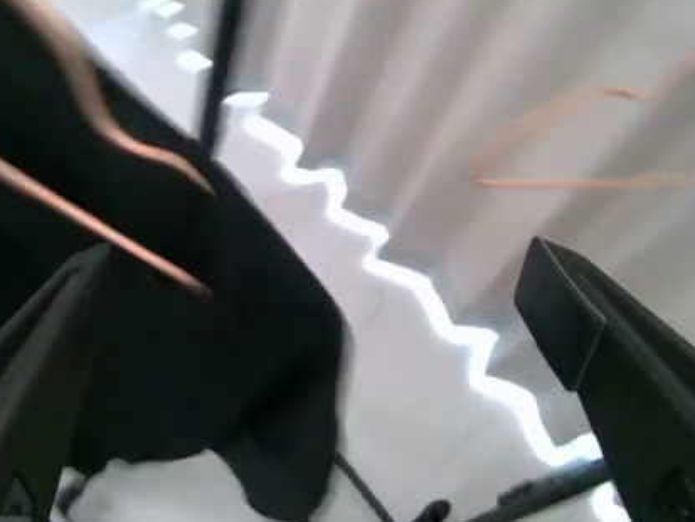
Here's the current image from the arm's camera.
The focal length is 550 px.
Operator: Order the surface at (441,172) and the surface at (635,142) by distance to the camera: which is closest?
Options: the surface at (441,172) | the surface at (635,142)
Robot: the surface at (635,142)
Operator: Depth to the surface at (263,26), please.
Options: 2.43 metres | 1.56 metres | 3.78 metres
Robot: 1.56 metres
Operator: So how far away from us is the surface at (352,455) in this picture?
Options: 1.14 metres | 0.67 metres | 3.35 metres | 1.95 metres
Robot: 1.14 metres
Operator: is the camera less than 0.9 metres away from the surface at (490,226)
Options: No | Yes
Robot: No
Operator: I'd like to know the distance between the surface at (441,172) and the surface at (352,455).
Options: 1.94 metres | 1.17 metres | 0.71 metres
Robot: 0.71 metres
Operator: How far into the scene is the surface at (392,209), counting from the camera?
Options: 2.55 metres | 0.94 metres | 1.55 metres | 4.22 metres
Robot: 1.55 metres
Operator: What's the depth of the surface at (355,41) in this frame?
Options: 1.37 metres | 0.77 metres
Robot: 1.37 metres
